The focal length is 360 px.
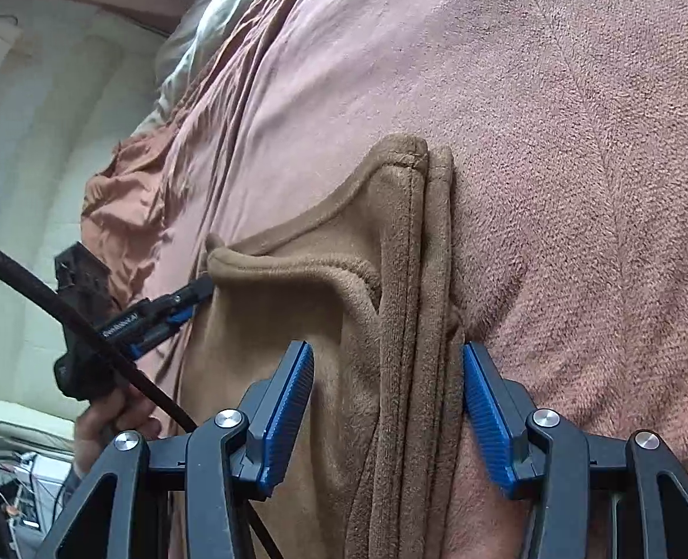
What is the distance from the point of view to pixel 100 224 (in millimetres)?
870

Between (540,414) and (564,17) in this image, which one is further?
(564,17)

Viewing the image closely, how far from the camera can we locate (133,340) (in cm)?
26.2

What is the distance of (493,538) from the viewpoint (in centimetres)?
9.3

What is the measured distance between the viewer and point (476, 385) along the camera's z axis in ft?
0.34

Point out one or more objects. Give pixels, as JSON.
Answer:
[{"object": "black cable", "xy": [39, 296]}]

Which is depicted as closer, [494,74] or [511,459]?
[511,459]

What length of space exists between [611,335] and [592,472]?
0.04 metres

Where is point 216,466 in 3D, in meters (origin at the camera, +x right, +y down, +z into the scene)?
(-0.029, 0.041, 0.071)

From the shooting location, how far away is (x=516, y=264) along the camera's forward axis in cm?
11.4

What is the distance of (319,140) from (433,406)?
19.3cm

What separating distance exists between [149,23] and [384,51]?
1681 mm

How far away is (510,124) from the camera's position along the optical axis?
12.5 centimetres

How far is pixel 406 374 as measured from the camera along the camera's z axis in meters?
0.12

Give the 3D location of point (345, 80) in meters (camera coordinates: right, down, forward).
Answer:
(-0.002, -0.137, 0.232)

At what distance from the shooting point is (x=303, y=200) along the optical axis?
0.24m

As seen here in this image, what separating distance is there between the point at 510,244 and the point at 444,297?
0.03 meters
